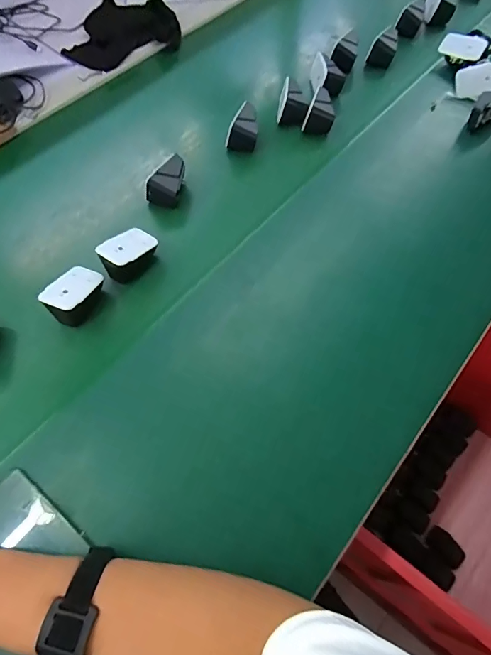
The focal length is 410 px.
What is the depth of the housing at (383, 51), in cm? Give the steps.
Endpoints: (392, 27), (375, 69)
True span ≈ 7.7 cm
Span in pixels = √((392 - 375)² + (69 - 27)²) = 45 px
Distance from the camera = focal length · true span / span in pixels = 410 · 7.7 / 45 = 70.2 cm
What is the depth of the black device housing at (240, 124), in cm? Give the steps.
Endpoints: (248, 101), (237, 152)
True span ≈ 7.7 cm
Span in pixels = √((248 - 237)² + (152 - 101)²) = 52 px
Distance from the camera = focal length · true span / span in pixels = 410 · 7.7 / 52 = 60.7 cm
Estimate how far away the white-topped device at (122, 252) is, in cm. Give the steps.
Endpoints: (105, 269), (156, 238)
True span ≈ 7.2 cm
Span in pixels = √((156 - 105)² + (269 - 238)²) = 60 px
Distance from the camera = focal length · true span / span in pixels = 410 · 7.2 / 60 = 49.2 cm
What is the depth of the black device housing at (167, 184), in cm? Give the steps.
Endpoints: (174, 153), (159, 206)
True span ≈ 7.4 cm
Span in pixels = √((174 - 159)² + (206 - 153)²) = 55 px
Distance from the camera = focal length · true span / span in pixels = 410 · 7.4 / 55 = 55.2 cm
